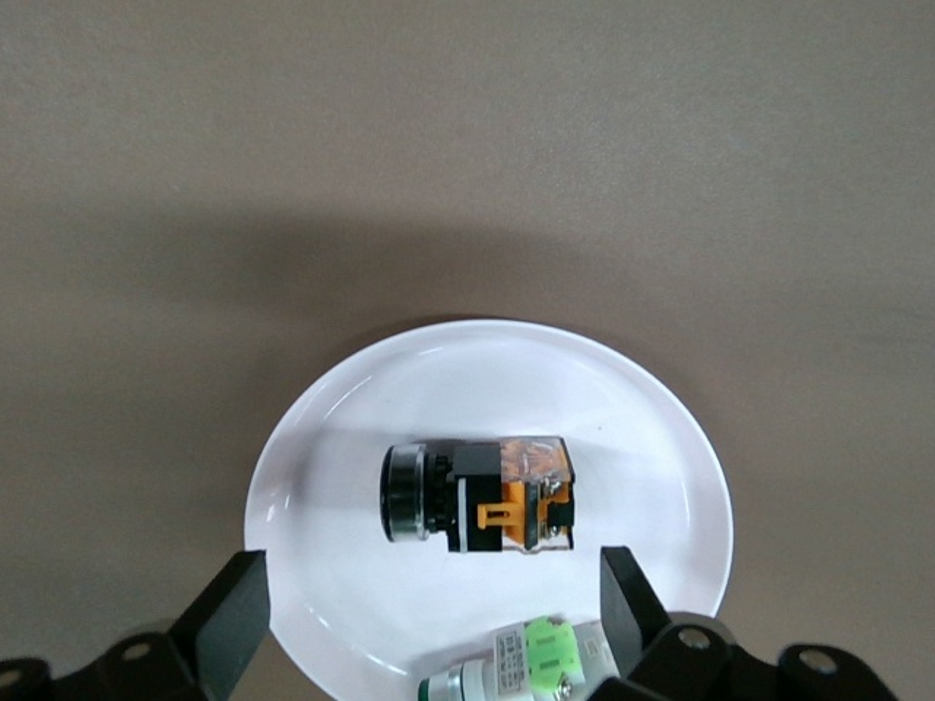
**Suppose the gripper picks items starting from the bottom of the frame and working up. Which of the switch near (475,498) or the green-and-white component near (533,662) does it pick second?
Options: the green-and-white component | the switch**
the switch

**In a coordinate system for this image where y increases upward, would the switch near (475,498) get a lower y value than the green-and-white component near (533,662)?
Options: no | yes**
no

